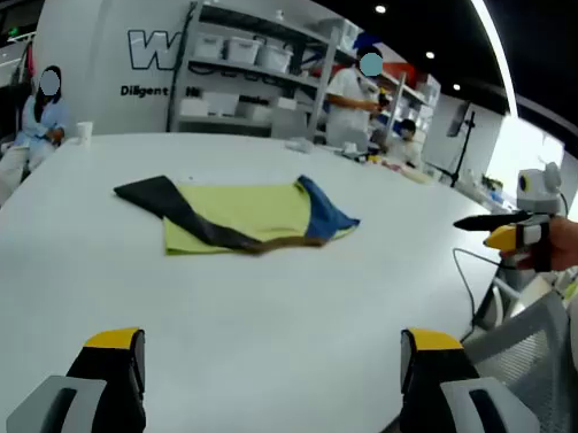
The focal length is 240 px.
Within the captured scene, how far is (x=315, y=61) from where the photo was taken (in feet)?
9.36

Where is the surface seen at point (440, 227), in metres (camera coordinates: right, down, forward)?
(0.496, 0.034, 0.687)

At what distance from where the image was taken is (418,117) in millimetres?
4047

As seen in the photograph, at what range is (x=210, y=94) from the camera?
84.32 inches

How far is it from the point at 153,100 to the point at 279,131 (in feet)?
4.69

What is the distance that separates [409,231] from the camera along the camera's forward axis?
1.919 ft

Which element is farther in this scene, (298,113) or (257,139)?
(298,113)

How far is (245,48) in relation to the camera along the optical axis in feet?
6.03

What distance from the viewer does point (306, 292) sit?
1.011 ft

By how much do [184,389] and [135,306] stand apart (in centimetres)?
11.1

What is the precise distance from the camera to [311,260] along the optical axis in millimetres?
377

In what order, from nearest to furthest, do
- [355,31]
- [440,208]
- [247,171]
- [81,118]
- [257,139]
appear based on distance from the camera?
[247,171]
[440,208]
[257,139]
[81,118]
[355,31]

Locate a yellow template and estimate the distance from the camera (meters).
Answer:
(248, 210), 0.460 meters

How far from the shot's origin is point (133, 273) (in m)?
0.25

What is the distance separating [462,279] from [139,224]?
64.4 cm

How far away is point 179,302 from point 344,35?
3.23m

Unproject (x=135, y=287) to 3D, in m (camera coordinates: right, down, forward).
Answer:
(-0.179, 0.083, 0.236)

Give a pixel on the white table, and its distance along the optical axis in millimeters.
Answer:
(248, 339), 224 millimeters

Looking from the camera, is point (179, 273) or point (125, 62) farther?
point (125, 62)
